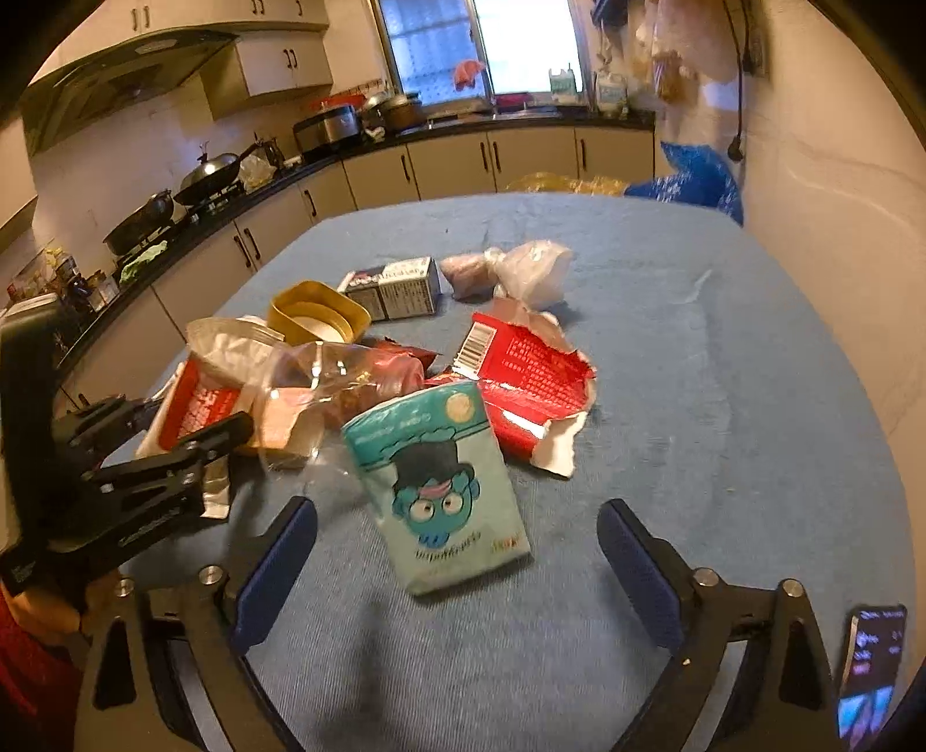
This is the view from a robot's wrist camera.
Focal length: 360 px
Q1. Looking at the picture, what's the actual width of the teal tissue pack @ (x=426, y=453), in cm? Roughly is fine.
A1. Approx. 5 cm.

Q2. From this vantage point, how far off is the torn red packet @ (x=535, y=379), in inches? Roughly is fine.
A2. Approx. 8 in.

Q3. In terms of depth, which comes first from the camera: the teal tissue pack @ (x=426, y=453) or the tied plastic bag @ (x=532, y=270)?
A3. The teal tissue pack.

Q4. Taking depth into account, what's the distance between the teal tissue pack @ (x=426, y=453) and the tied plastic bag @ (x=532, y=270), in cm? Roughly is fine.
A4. Approx. 15 cm.

